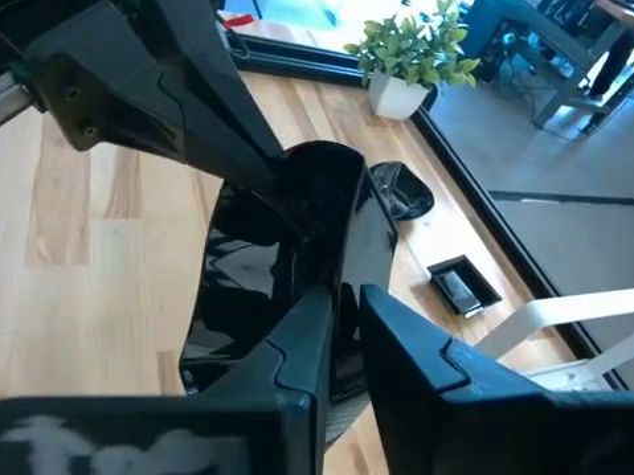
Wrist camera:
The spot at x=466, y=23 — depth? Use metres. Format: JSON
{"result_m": 3.304}
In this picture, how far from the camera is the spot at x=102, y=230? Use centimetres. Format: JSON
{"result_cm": 35.5}
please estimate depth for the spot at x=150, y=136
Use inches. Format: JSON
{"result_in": 6.1}
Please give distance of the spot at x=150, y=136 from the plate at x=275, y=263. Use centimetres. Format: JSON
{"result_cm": 6.4}
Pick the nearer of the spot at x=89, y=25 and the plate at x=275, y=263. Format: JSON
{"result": "spot at x=89, y=25"}
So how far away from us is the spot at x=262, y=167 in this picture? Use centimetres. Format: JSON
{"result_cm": 14.4}
